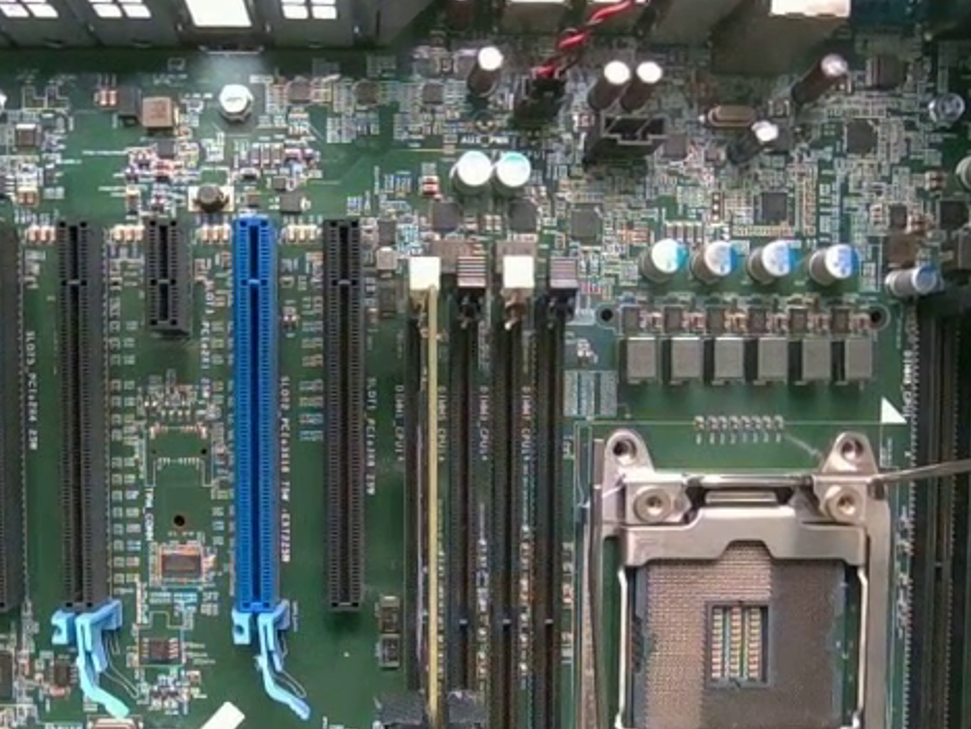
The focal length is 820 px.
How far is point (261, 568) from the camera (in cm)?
18.8
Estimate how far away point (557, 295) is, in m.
0.179
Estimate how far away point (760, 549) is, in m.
0.195
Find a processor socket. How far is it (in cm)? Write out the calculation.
Location: (744, 630)
Edges: (580, 635), (886, 640)
Span in the image = sqrt((886 - 580)^2 + (640 - 635)^2) = 306 px
Physical span ≈ 7.6 cm
Distance = focal length * physical span / span in the image = 820 * 7.6 / 306 = 20.4 cm
